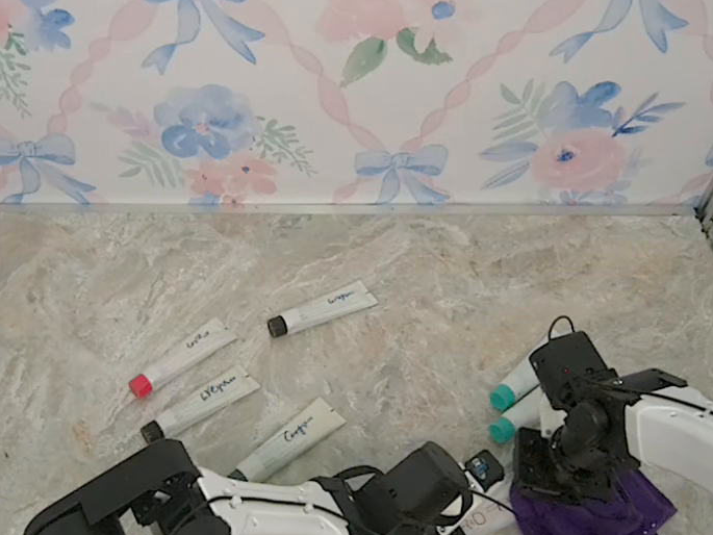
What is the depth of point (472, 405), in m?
1.02
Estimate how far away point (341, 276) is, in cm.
115.5
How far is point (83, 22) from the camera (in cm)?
102.3
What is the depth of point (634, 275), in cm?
115.6
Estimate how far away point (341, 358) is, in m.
1.06
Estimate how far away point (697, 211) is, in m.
1.26
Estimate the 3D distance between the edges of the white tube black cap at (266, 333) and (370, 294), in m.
0.17
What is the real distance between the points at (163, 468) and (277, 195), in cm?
78.1
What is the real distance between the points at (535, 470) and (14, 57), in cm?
85.0
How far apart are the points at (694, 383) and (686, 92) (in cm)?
41.2
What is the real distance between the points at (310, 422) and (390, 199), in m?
0.44
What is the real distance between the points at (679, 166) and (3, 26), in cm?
100.8
